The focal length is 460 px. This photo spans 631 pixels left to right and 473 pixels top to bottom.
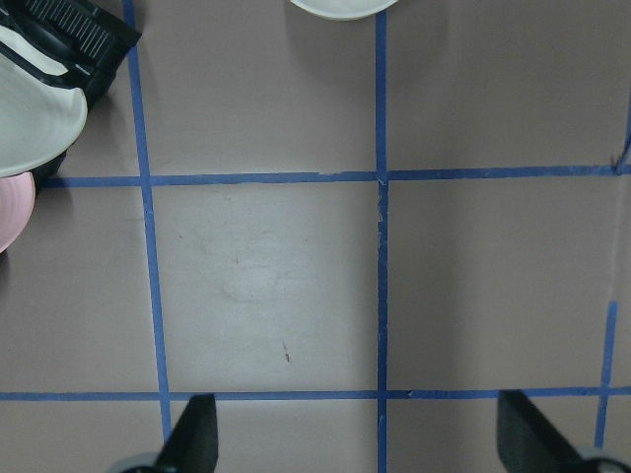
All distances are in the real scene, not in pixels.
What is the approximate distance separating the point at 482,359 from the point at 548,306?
88 millimetres

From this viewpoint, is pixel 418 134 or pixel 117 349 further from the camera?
pixel 117 349

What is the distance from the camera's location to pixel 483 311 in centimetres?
48.4

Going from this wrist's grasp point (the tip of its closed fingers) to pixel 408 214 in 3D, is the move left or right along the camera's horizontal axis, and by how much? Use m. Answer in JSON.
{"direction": "right", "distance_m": 0.080}

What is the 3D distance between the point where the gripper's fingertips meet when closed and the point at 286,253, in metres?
0.323

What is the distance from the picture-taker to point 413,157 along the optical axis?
0.455 meters

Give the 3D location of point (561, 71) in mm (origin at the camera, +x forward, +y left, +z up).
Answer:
(436, -232, 160)

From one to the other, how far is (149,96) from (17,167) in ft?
0.493

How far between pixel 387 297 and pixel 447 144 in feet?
0.549

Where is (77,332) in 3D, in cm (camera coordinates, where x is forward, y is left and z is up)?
(50.0, 26.3, -10.3)

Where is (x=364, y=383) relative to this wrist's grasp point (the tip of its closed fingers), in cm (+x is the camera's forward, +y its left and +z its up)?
(34.3, -3.8, -10.3)

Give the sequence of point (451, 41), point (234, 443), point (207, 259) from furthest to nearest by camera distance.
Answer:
point (234, 443)
point (207, 259)
point (451, 41)

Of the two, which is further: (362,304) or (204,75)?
(362,304)

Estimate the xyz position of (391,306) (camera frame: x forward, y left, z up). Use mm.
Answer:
(486, -78, -73)

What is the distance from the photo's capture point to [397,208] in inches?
18.33

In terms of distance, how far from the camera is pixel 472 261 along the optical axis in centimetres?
47.4

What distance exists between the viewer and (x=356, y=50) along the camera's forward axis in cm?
43.8

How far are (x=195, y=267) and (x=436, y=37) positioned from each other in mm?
331

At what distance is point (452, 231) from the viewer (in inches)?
18.44

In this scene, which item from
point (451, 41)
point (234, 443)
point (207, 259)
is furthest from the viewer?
point (234, 443)

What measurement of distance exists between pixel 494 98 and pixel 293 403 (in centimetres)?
38.2

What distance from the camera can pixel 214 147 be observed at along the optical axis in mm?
458

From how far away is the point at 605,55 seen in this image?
1.417 feet

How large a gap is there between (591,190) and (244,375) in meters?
0.410

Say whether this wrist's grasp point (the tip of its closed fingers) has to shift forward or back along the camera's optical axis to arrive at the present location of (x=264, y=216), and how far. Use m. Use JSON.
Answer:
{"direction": "forward", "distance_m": 0.310}

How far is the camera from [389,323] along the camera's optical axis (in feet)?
1.605

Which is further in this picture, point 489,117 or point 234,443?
point 234,443
